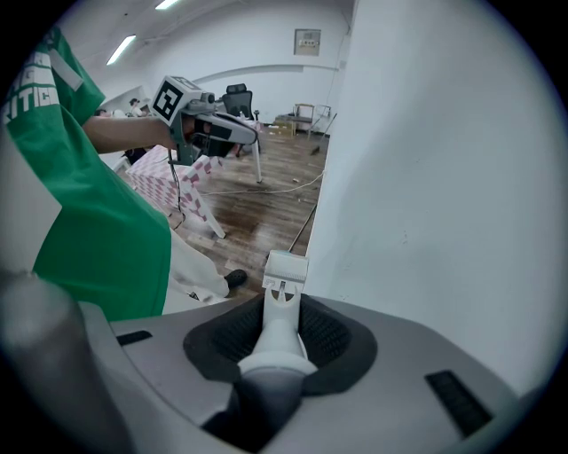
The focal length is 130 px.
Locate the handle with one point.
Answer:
[279, 333]

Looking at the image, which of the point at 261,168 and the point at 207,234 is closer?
the point at 207,234

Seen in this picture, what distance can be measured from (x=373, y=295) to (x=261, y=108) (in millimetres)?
3655

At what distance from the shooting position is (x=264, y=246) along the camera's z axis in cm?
120.6

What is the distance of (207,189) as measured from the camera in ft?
5.242

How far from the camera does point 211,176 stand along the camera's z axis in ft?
5.719

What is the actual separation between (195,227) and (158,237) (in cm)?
126.2

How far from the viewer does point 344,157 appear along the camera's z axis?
18.90 inches

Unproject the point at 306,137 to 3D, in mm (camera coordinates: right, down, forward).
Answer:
(490, -1934, 2488)

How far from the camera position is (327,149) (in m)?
2.241

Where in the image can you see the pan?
(287, 270)

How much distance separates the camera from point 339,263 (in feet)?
0.896

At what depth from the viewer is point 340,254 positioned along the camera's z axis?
28.6cm

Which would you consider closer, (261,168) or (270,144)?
(261,168)

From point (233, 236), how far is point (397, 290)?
129.7 cm

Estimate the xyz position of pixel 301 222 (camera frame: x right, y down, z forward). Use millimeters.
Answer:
(183, -73, 1358)

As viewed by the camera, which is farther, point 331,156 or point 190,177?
point 331,156

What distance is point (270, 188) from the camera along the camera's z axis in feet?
5.268

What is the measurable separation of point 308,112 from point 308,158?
47.70 inches
